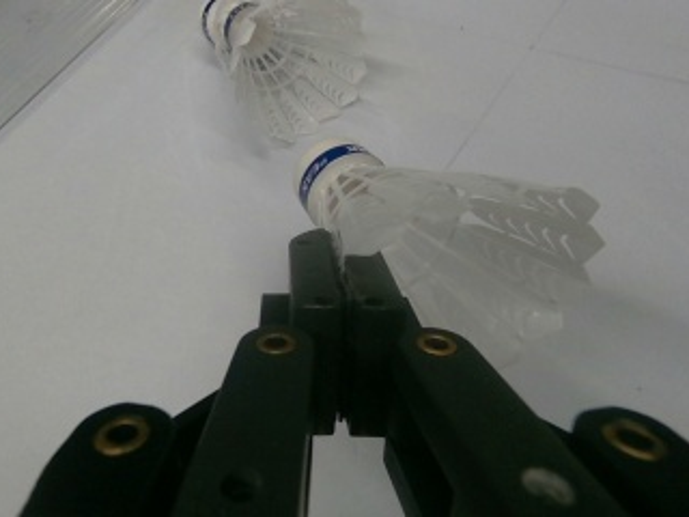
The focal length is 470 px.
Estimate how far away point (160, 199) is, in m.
0.224
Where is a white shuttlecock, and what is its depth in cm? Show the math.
Position in the image: (285, 42)
Edges: (227, 71), (364, 71)
Size in pixels = 364 − 227 = 137 px
Actual size ≈ 7.0 cm
Distance = focal length × actual size ÷ size in pixels = 470 × 7.0 ÷ 137 = 24.0 cm
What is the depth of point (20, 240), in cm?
23.7
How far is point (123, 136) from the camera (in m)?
0.253
